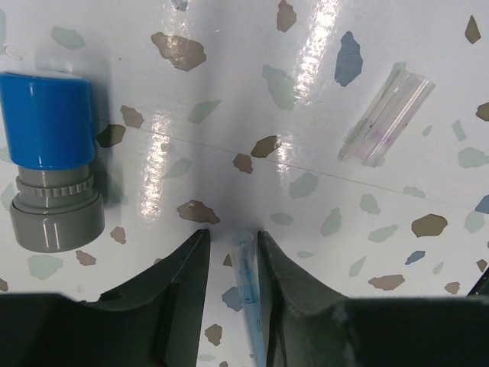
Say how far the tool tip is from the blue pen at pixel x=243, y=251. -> About 12 millimetres straight-line.
